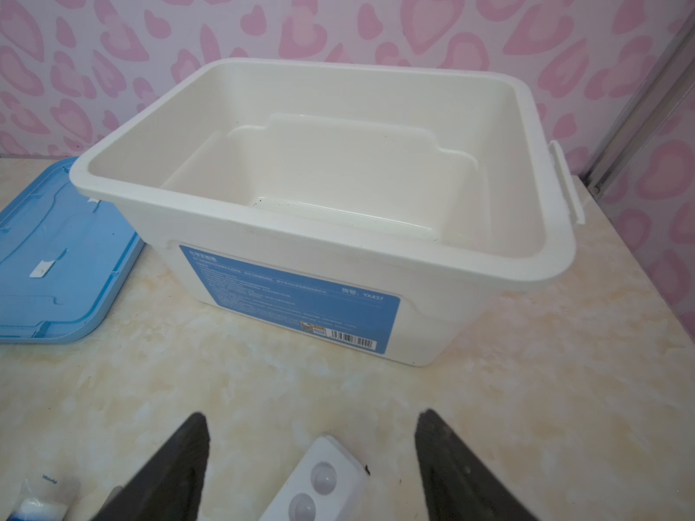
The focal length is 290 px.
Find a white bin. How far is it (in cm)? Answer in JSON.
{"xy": [345, 201], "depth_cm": 40.6}
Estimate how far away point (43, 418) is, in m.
0.276
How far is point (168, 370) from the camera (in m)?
0.297
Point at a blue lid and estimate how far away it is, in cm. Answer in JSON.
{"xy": [6, 297], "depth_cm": 35.9}
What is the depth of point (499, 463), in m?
0.233
